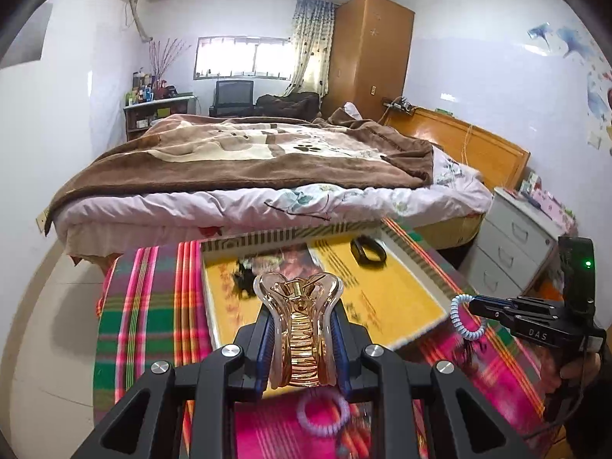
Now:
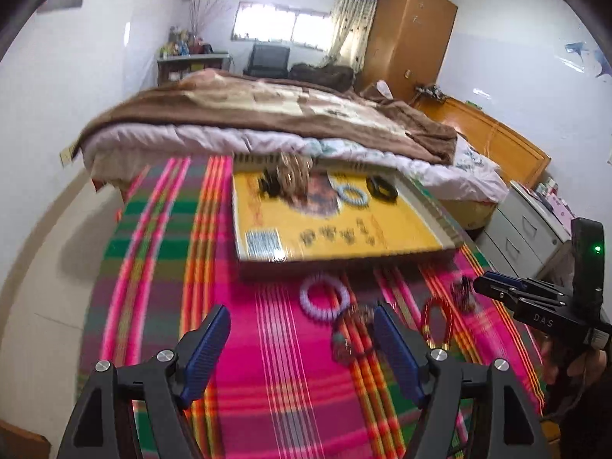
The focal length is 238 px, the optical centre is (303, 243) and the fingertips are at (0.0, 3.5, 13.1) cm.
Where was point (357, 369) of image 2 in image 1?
out of view
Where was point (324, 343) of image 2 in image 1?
[329, 457]
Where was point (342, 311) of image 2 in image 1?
[343, 424]
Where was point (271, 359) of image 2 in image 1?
out of view
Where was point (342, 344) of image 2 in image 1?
[346, 456]
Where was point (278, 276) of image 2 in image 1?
[272, 398]
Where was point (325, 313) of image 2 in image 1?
[326, 429]
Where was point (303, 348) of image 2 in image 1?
out of view
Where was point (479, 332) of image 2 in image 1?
[486, 390]
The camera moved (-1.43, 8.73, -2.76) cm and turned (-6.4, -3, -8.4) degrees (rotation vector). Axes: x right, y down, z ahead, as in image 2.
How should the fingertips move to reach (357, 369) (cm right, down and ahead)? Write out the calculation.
In image 1: out of view, so can't triangulate
Estimated depth ≈ 18.3 cm
Right of the camera ≈ 4.7 cm
Down from the camera ≈ 10.9 cm
From the fingertips = (right, down, depth) − fingertips = (4.7, 10.9, 18.3) − (0.0, 3.5, 13.1) = (4.7, 7.4, 5.2) cm
Between the fingers? no
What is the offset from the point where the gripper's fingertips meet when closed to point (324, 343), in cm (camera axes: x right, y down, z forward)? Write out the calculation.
In image 1: (329, 457)
Lens distortion: too large to triangulate
Estimated depth ≈ 19.7 cm
Right of the camera ≈ 1.9 cm
Down from the camera ≈ 8.8 cm
From the fingertips = (right, down, depth) − fingertips = (1.9, 8.8, 19.7) − (0.0, 3.5, 13.1) = (1.9, 5.3, 6.6) cm
Between the fingers? no
